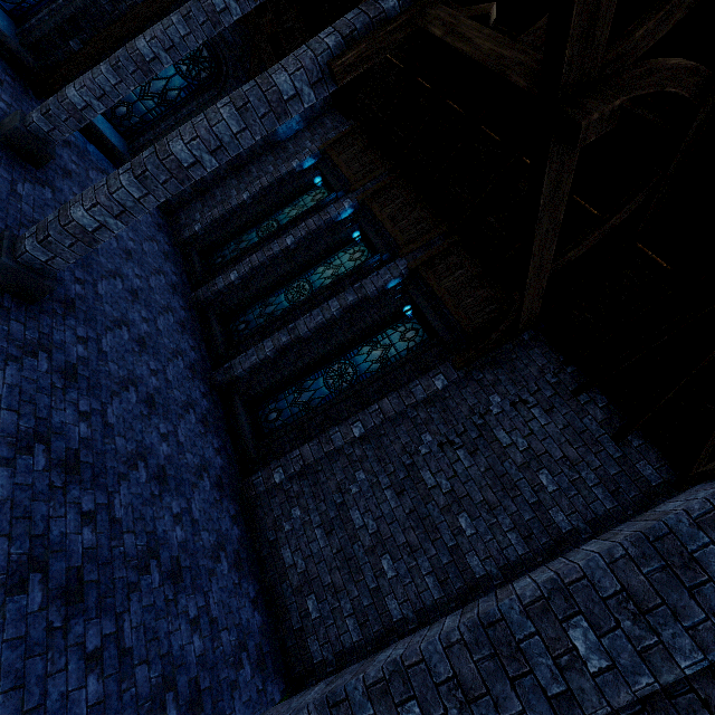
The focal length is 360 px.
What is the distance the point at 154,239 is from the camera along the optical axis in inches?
426

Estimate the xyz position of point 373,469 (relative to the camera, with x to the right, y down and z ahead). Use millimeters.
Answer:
(318, 2201, 7008)

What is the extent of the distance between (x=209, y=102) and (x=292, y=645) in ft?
45.3

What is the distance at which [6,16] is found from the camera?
8.27 m

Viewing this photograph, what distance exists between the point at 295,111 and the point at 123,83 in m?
4.62

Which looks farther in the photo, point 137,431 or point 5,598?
point 137,431

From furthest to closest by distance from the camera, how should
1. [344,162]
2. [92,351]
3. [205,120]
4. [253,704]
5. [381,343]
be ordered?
[344,162] → [381,343] → [92,351] → [253,704] → [205,120]

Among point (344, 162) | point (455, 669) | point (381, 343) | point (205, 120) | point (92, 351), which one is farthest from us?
point (344, 162)

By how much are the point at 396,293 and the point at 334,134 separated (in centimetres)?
661

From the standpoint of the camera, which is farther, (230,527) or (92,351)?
(230,527)

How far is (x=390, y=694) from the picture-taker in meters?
2.95

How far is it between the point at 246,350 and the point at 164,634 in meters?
6.22

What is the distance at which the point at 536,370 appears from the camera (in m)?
6.80

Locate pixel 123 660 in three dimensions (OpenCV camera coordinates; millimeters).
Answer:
(-2598, 3367, 3969)

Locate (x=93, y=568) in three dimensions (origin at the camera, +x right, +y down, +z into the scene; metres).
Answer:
(-3.11, 2.48, 4.20)

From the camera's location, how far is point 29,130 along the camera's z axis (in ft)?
22.7

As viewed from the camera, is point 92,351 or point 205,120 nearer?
point 205,120

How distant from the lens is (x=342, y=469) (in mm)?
7203

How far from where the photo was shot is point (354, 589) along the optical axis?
247 inches

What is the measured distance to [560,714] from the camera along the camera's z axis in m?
2.60

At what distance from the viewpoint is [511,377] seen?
6.89 metres

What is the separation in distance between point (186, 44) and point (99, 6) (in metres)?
3.98

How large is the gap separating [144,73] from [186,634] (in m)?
9.70
